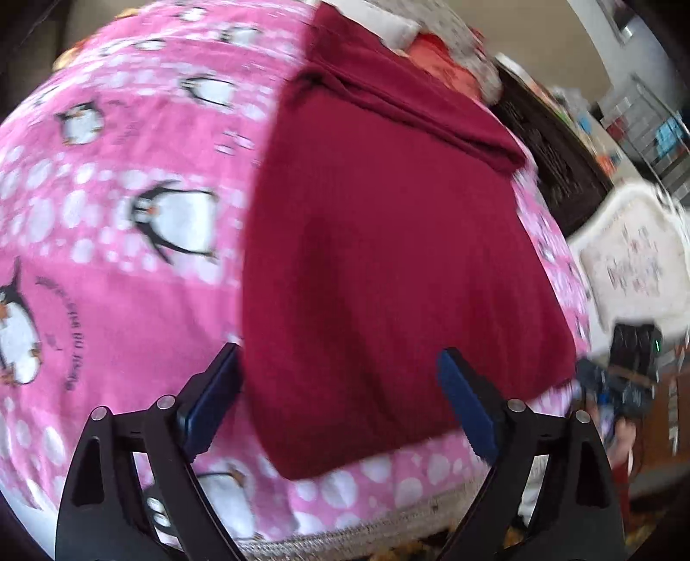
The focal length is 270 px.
Give a pixel on the garment, and its distance along the optical axis in centimeters. It may not be in the frame, in which case answer "null". 388,259, 16.3 centimetres
Find any blanket. Give the pixel, then the depth in centimeters. It may not be in the frame, in which case answer "null". 130,215, 10.0 centimetres
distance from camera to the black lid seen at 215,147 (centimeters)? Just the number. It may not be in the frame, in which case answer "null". null
